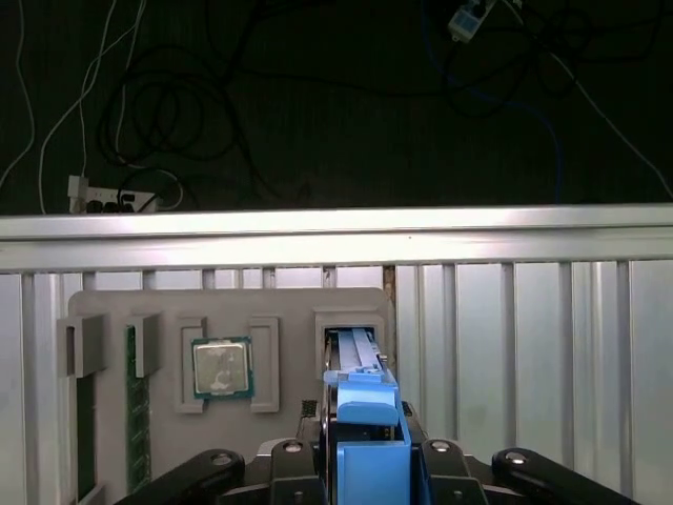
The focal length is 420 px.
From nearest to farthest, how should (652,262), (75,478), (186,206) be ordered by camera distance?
1. (75,478)
2. (652,262)
3. (186,206)

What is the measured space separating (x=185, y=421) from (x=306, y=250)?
0.441 ft

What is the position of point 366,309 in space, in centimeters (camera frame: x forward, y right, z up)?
(26.4, 1.9, -3.3)

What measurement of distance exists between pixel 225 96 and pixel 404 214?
3.218ft

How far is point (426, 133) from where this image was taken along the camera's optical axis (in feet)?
3.65

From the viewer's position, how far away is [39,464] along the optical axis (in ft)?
0.90

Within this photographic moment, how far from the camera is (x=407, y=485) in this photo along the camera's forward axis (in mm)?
113

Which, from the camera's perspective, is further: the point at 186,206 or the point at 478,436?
the point at 186,206

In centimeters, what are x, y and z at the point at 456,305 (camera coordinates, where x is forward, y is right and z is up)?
(27.7, 8.0, -3.2)

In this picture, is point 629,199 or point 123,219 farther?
point 629,199

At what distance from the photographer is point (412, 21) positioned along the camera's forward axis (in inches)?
43.49

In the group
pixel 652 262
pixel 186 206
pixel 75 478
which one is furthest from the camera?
pixel 186 206

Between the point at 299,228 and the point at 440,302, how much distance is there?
10.6cm

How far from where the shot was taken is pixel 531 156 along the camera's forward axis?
1120 millimetres

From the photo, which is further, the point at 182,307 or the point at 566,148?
the point at 566,148

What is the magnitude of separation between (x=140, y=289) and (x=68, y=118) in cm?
110.4

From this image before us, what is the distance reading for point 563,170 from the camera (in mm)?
1122

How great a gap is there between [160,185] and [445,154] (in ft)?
2.51

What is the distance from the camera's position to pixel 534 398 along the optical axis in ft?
0.92

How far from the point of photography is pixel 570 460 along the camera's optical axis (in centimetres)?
28.0

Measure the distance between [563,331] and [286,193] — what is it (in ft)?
2.96

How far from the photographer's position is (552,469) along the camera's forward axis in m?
0.10

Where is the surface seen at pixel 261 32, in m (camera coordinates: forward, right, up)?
(1.100, -0.200, 0.602)
